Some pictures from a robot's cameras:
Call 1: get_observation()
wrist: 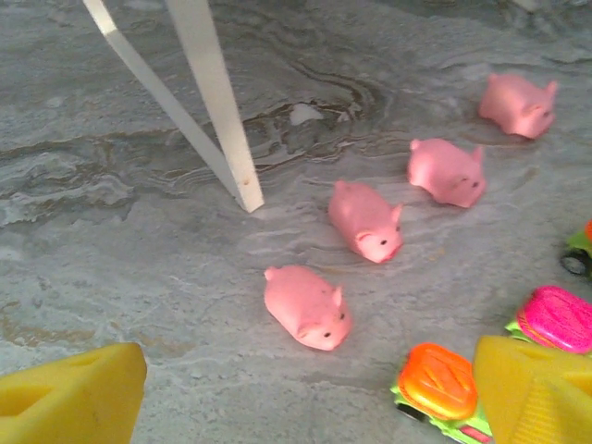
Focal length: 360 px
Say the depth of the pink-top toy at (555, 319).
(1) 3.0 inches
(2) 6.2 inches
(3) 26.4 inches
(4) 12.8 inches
2
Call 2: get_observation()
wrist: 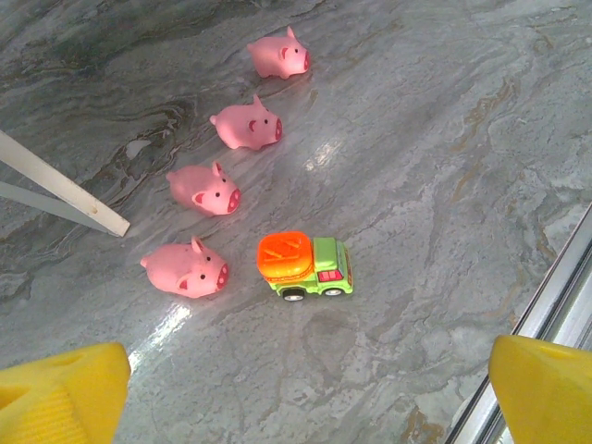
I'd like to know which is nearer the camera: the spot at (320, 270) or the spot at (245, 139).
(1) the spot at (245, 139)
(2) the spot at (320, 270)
2
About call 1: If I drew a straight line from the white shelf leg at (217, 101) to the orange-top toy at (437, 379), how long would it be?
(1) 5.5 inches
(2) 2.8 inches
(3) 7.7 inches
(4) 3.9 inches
1
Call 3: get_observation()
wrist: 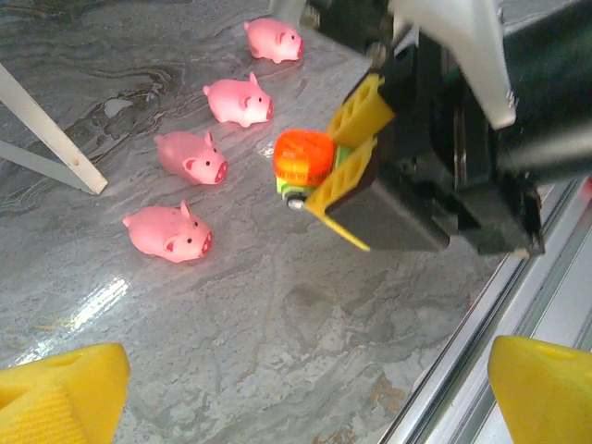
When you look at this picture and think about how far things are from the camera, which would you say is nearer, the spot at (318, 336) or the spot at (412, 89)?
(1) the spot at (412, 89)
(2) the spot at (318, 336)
1
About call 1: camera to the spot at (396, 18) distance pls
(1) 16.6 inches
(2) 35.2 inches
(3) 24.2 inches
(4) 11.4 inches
4
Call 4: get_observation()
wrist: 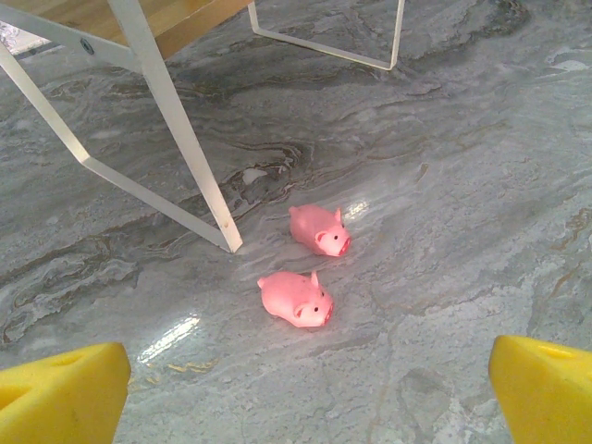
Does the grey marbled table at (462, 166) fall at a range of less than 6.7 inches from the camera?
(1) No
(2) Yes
1
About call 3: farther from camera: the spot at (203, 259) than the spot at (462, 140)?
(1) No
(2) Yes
2
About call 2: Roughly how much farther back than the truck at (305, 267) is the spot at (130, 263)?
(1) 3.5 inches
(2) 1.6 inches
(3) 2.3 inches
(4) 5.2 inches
3
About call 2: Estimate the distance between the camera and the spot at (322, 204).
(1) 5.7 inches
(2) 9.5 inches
2
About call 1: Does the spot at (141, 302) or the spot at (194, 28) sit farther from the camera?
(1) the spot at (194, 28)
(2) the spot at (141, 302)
2
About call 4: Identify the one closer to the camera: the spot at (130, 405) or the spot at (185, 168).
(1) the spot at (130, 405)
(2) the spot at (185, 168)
1
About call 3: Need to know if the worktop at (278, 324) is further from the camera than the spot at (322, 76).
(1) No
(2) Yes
1
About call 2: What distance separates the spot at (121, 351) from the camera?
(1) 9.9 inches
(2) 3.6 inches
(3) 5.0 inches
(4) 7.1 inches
2
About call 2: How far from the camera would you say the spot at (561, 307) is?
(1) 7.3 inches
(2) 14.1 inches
1
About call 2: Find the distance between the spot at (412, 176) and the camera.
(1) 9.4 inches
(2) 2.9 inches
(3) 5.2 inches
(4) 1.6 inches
1
